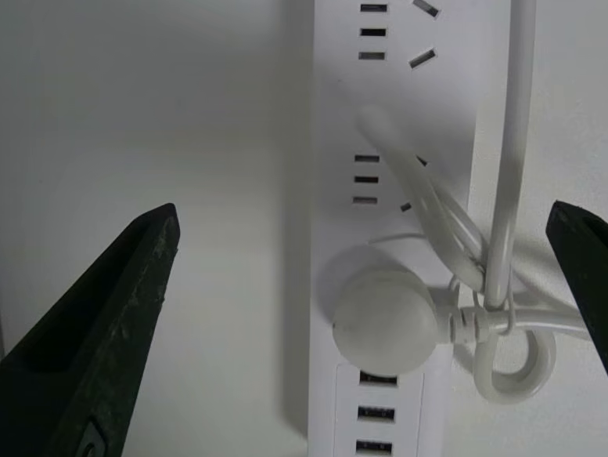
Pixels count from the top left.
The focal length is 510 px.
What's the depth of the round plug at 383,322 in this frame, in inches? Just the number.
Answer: 6.1
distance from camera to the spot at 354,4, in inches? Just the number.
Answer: 5.4
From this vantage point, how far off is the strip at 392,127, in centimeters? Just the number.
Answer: 14.6
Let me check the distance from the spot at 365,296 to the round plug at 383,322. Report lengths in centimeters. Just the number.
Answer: 1.0
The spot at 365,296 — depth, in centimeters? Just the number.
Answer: 15.4
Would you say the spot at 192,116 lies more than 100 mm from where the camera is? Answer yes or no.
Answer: Yes.
